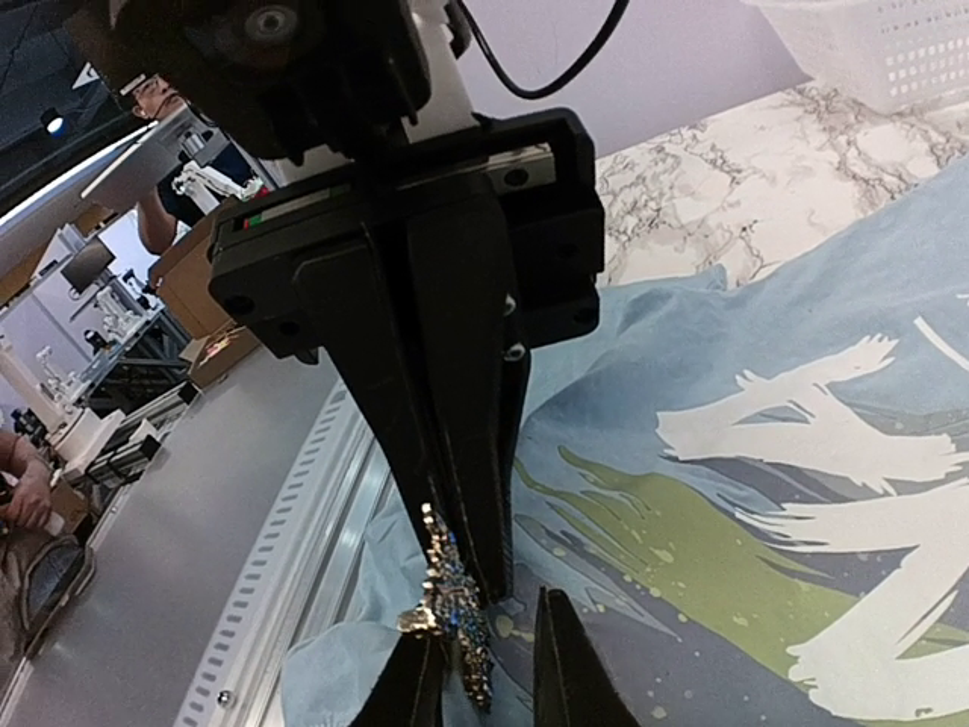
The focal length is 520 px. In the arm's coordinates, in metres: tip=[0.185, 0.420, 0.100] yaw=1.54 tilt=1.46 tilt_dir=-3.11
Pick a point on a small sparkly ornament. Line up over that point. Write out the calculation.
Small sparkly ornament: pixel (448, 612)
Going straight down, the gripper lands at: (610, 720)
Gap right in the picture: about 0.004 m
Gap up in the picture: about -0.007 m (measured in the arm's xy plane; from this camera angle, the point appears above the landing spot)
Picture right, in the arm's axes = (cos(yaw), sin(yaw)) = (cos(1.54), sin(1.54)) = (0.031, 1.000)
Picture up, in the arm's axes = (-sin(yaw), cos(yaw)) = (-1.000, 0.031)
Move = gap right * picture right + gap up * picture up = 0.004 * (0.031, 1.000) + (-0.007) * (-1.000, 0.031) = (0.007, 0.004) m
Goal = tip + move = (0.185, 0.420) + (0.007, 0.004) = (0.192, 0.424) m
Distance to move = sqrt(0.007^2 + 0.004^2) = 0.008 m
Lined up already (within 0.02 m)? 0.008 < 0.02, so yes
